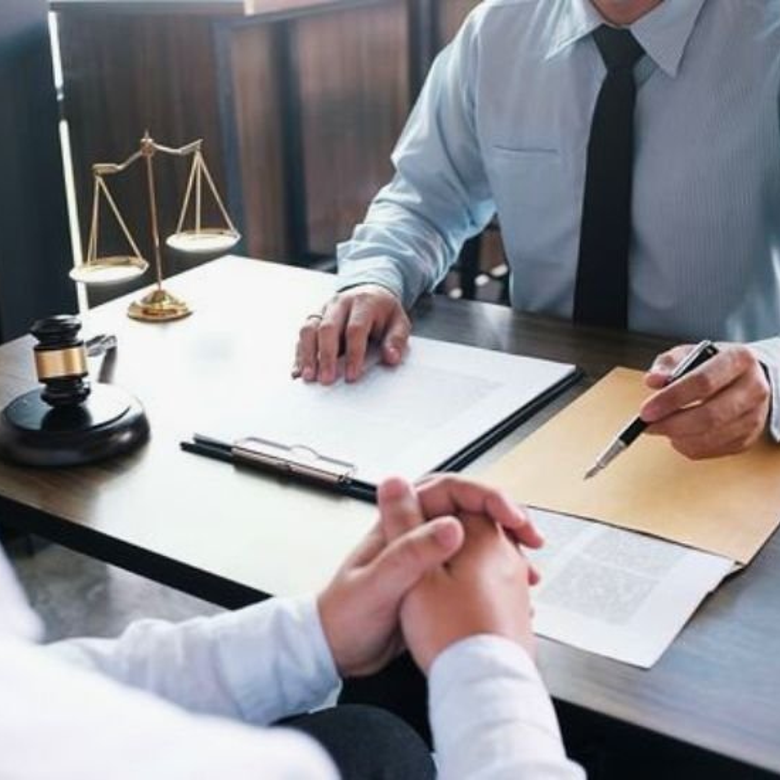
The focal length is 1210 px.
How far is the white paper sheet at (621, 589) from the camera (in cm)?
96.3
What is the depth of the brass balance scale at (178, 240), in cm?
183.8
